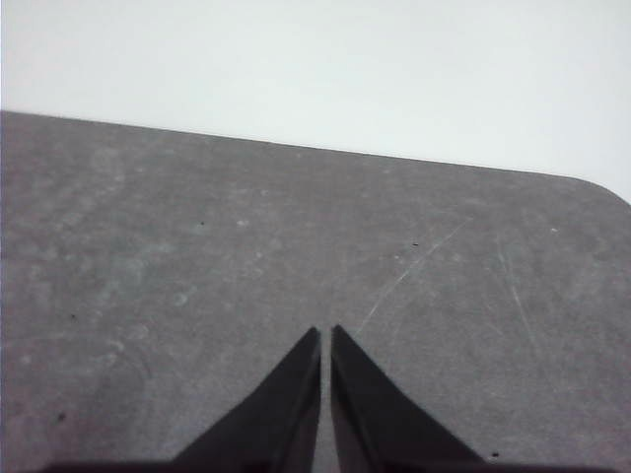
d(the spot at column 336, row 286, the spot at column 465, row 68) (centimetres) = 43.7
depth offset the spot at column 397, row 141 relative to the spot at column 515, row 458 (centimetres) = 44.0
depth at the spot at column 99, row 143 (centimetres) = 60.0
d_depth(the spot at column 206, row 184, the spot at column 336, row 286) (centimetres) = 14.1
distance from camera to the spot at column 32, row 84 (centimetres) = 64.5
